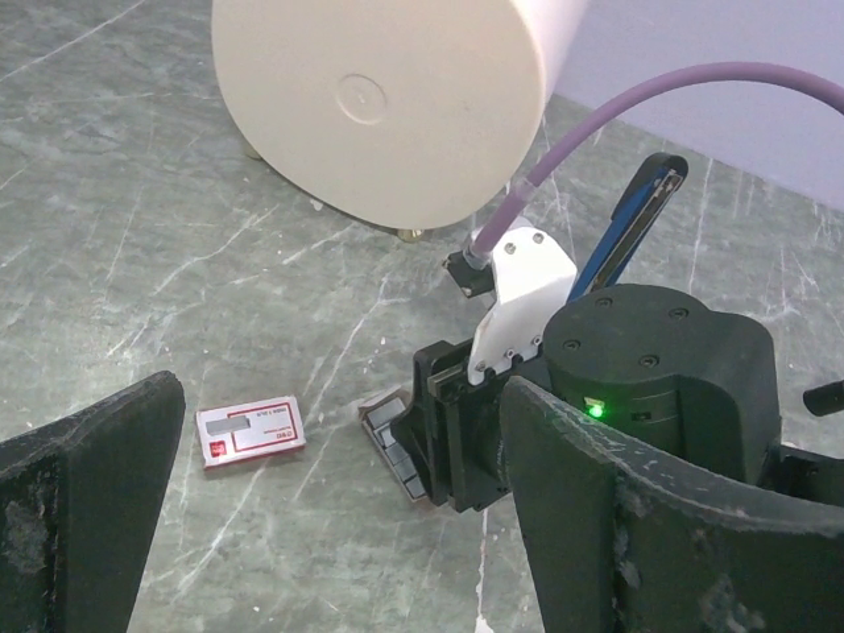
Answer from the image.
Horizontal alignment with the red-and-white box at pixel column 253, row 429 requires moving which way, left or right? Answer: left
How much does the wrist need to advance for the fingertips to be even with the red-and-white box at pixel column 253, row 429? Answer: roughly 103 mm
